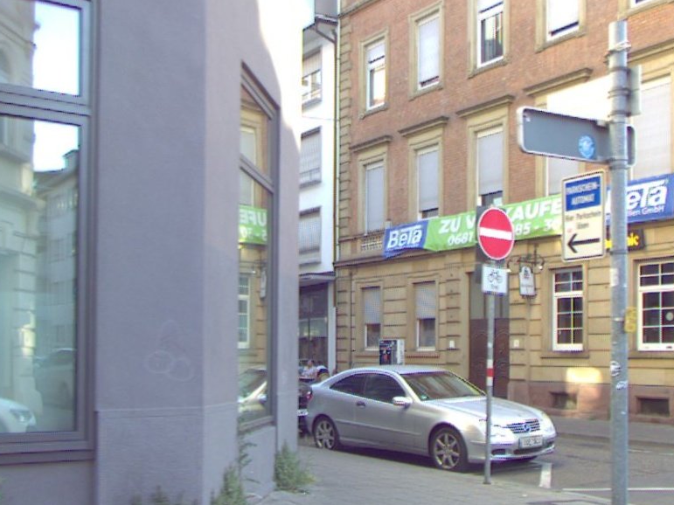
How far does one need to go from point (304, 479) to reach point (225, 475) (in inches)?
89.9

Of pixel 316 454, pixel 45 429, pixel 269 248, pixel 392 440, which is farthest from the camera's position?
pixel 392 440

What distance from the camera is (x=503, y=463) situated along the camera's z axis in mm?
12102

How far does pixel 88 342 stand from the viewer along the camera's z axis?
19.3 feet

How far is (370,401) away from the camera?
43.6ft

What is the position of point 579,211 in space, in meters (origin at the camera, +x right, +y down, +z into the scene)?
(2.14, -0.33, 7.98)

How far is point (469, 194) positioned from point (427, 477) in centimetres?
1559

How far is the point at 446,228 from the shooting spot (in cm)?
2508

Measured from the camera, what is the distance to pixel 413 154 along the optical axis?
2700 centimetres

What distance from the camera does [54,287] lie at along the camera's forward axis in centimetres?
623

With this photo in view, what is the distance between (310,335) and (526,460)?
22376mm

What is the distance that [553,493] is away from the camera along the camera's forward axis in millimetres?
9238

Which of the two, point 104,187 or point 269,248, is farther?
point 269,248

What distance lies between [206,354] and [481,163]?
19.3 meters

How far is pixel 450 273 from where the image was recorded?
24.9m

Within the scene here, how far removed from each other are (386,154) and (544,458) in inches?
648

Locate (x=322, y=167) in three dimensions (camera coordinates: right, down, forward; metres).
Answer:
(-0.59, -2.85, 30.62)

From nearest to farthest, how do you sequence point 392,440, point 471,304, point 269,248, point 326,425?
point 269,248 < point 392,440 < point 326,425 < point 471,304

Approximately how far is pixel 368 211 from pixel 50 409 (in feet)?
75.4

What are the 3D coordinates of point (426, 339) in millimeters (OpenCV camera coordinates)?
(2631, 2535, 26042)

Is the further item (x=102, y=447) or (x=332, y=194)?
(x=332, y=194)

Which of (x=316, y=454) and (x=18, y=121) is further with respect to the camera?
(x=316, y=454)

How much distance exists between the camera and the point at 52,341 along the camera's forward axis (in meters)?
6.17
